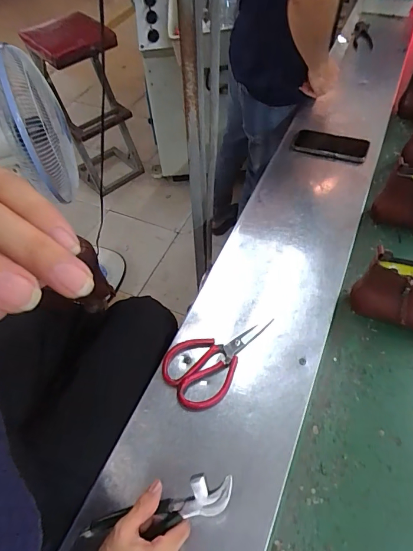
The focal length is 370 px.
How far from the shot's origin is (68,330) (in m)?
0.659

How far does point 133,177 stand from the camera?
1.970m

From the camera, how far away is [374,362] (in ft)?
1.997

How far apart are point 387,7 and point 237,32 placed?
58.1 centimetres

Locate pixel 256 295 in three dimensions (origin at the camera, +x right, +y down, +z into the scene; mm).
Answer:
(89, 36, 663)

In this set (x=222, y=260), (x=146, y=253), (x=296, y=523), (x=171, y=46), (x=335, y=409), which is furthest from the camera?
(x=146, y=253)

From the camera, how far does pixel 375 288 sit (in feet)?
1.976

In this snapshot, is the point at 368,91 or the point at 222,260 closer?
the point at 222,260

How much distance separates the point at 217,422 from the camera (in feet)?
1.761

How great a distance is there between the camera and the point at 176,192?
1.874m

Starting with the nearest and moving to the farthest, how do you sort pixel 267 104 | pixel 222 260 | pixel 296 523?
pixel 296 523, pixel 222 260, pixel 267 104

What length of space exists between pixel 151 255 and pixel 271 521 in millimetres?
1335

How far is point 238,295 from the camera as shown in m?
0.658

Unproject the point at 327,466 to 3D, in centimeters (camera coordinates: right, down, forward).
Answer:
(16.9, 26.7, 52.0)

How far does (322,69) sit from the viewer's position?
844 mm

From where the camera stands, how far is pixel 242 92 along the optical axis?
1008 millimetres

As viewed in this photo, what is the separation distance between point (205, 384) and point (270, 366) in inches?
4.15

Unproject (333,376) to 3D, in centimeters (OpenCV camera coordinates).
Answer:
(20.1, 16.0, 58.9)

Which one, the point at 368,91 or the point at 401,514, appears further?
the point at 368,91

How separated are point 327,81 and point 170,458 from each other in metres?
0.864

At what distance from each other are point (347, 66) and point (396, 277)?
891 mm

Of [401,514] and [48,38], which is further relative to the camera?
[48,38]

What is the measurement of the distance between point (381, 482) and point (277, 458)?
15.1 cm
